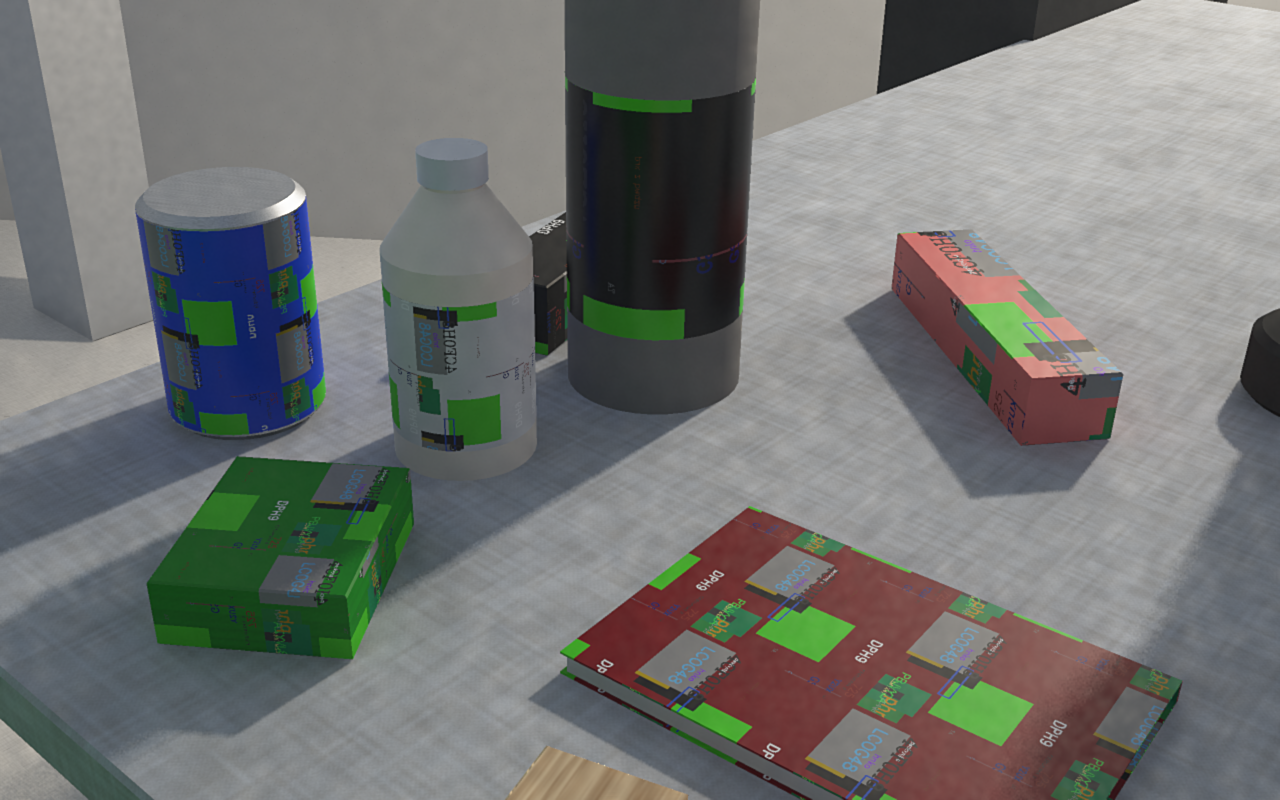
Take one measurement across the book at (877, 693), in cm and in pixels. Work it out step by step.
Actual size ≈ 18.3 cm
Endpoints: (633, 595), (1119, 791)
Size in the image = √((1119 - 633)² + (791 - 595)²) = 524 px
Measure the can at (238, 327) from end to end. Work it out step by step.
Actual size ≈ 12.6 cm
Endpoints: (215, 168), (254, 438)
Size in the image = √((254 - 215)² + (438 - 168)²) = 273 px
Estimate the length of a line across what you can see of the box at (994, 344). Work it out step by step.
Actual size ≈ 5.9 cm
Endpoints: (964, 377), (1041, 296)
Size in the image = √((1041 - 964)² + (377 - 296)²) = 112 px
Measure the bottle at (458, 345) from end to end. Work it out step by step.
Actual size ≈ 14.9 cm
Endpoints: (452, 138), (462, 480)
Size in the image = √((462 - 452)² + (480 - 138)²) = 342 px
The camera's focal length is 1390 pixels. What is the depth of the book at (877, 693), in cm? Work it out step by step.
Depth = focal length × actual size / size in the image = 1390 × 18.3 / 524 = 48.5 cm
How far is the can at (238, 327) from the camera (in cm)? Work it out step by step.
Depth = focal length × actual size / size in the image = 1390 × 12.6 / 273 = 64.2 cm
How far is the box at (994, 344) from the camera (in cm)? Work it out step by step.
Depth = focal length × actual size / size in the image = 1390 × 5.9 / 112 = 73.2 cm
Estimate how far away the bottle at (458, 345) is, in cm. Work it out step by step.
Depth = focal length × actual size / size in the image = 1390 × 14.9 / 342 = 60.6 cm
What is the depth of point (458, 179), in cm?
56.9
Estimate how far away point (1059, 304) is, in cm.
79.6
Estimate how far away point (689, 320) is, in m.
0.652
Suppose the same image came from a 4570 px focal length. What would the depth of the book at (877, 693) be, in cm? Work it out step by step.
Depth = focal length × actual size / size in the image = 4570 × 18.3 / 524 = 159.6 cm
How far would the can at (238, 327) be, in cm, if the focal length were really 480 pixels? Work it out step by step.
Depth = focal length × actual size / size in the image = 480 × 12.6 / 273 = 22.2 cm
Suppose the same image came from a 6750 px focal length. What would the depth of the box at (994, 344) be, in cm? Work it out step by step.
Depth = focal length × actual size / size in the image = 6750 × 5.9 / 112 = 355.6 cm
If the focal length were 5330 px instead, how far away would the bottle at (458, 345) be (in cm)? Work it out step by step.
Depth = focal length × actual size / size in the image = 5330 × 14.9 / 342 = 232.2 cm
